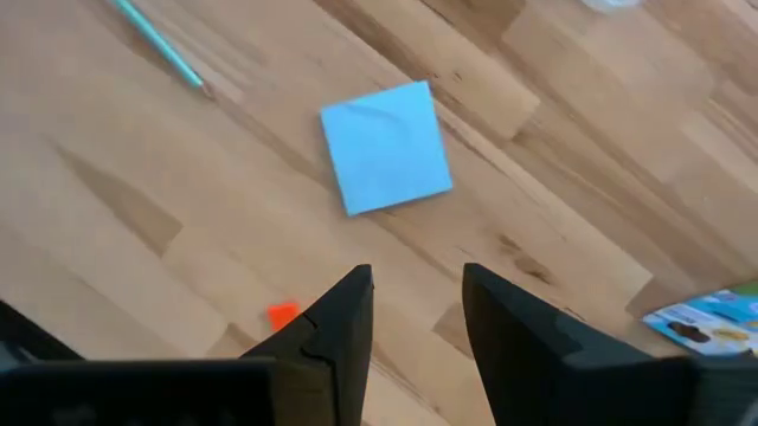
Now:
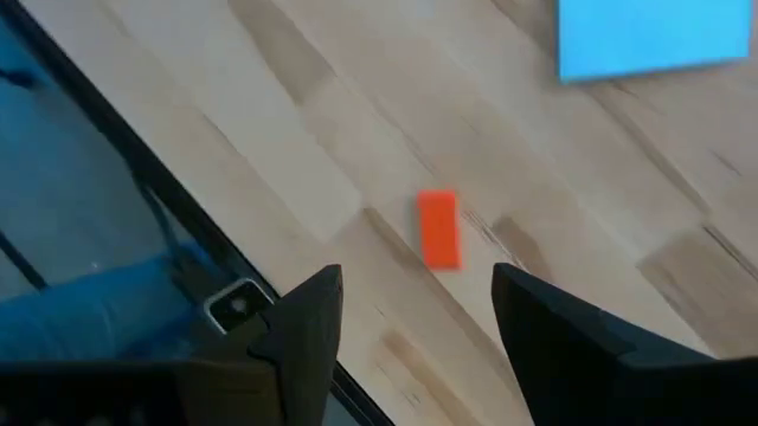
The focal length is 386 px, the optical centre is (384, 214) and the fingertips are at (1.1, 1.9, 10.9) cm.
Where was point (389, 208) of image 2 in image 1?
[247, 322]
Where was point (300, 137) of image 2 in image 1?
[165, 281]
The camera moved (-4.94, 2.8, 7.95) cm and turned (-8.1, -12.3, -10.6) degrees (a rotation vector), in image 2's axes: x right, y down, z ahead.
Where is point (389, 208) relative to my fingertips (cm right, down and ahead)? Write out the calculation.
In image 1: (247, 322)
Lens distortion: small
With the camera's turn undone = (247, 322) rotated by (8.1, 12.3, 10.6) degrees = (326, 244)
Parallax in x = 326 - 389 = -63 px
Pixels from centre = 326 - 384 = -58 px
Depth = (focal length · move right - pixels from centre · move ahead) / parallax = (386 · (-4.94) - (-58) · 7.95) / (-63) = (-1906.84 - (-461.1)) / (-63) = -1445.74 / (-63) = 22.9 cm
Right of the camera = (x - centre x) · depth / focal length = (389 - 384) · 22.9 / 386 = 0.3 cm
Down from the camera = (y - centre y) · depth / focal length = (208 - 214) · 22.9 / 386 = -0.4 cm
Offset = (right, down, depth) - fingertips = (0.3, -0.4, 22.9) - (1.1, 1.9, 10.9) = (-0.8, -2.3, 12.0) cm
Between the fingers? no
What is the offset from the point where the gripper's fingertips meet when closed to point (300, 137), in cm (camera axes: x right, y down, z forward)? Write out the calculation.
In image 1: (165, 281)
Lens distortion: small
With the camera's turn undone = (165, 281) rotated by (8.1, 12.3, 10.6) degrees = (262, 192)
Parallax in y = 192 - 137 = 55 px
Pixels from centre = 192 - 214 = -22 px
Depth = (focal length · move down - pixels from centre · move ahead) / parallax = (386 · 2.8 - (-22) · 7.95) / 55 = (1080.8 - (-174.9)) / 55 = 1255.7 / 55 = 22.8 cm
Right of the camera = (x - centre x) · depth / focal length = (300 - 384) · 22.8 / 386 = -5.0 cm
Down from the camera = (y - centre y) · depth / focal length = (137 - 214) · 22.8 / 386 = -4.5 cm
Offset = (right, down, depth) - fingertips = (-5.0, -4.5, 22.8) - (1.1, 1.9, 10.9) = (-6.1, -6.4, 11.9) cm
Between the fingers? no
